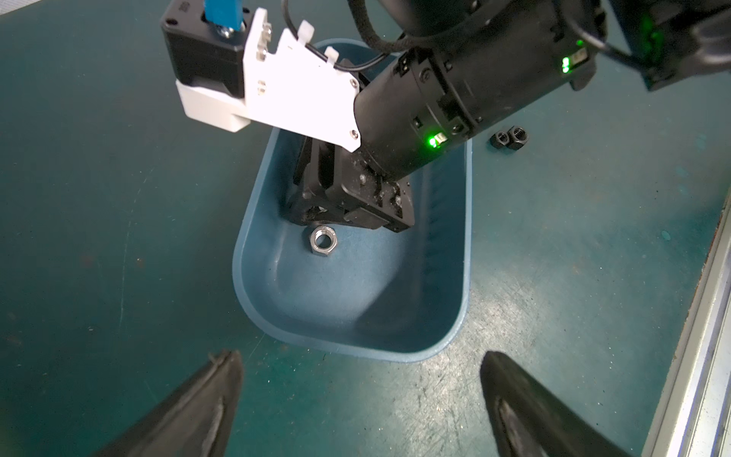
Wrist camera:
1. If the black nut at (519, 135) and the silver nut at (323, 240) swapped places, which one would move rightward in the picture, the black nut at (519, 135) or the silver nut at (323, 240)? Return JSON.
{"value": "the silver nut"}
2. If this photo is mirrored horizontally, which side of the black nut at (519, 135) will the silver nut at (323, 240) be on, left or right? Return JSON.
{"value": "right"}
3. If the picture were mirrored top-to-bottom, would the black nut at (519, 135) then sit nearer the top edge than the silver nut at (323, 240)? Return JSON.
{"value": "no"}
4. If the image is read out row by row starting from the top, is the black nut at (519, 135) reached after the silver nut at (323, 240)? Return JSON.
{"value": "no"}
